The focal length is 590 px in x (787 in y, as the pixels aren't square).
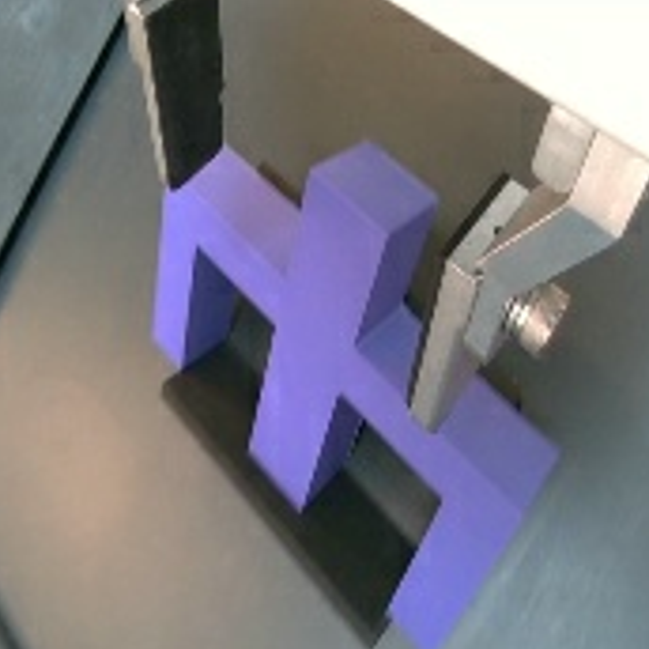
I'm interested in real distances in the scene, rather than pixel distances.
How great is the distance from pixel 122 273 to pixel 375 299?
0.176m

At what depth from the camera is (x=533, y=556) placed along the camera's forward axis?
0.234 meters

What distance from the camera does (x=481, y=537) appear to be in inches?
7.11

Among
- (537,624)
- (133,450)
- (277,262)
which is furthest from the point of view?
(133,450)

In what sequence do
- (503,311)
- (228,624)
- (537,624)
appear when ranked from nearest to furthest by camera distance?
(503,311) < (537,624) < (228,624)

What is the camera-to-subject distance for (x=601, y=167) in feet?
0.295

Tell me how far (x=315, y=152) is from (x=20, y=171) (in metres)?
0.172

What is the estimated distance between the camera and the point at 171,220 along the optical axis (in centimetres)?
23.3

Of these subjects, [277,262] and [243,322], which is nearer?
[277,262]

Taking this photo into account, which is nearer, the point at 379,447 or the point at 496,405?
the point at 496,405

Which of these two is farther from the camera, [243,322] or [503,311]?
[243,322]

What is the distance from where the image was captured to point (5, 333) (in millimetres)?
331

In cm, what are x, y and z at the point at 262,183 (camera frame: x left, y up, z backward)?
(2.5, 4.2, -23.7)

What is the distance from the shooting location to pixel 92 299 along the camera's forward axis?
316mm

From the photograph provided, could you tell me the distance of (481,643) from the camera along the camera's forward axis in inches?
9.21

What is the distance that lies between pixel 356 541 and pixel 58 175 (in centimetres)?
23.6

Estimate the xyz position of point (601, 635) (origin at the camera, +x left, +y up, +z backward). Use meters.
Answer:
(-0.103, -0.088, -0.223)

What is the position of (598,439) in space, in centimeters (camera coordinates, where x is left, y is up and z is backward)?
(-10.5, -3.4, -23.4)

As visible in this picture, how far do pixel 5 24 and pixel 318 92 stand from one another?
0.572 ft

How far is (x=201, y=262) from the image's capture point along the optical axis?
0.236m

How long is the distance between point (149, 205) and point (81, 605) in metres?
0.163

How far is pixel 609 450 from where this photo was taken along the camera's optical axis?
0.233 metres

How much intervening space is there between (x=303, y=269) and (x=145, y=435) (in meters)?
0.141
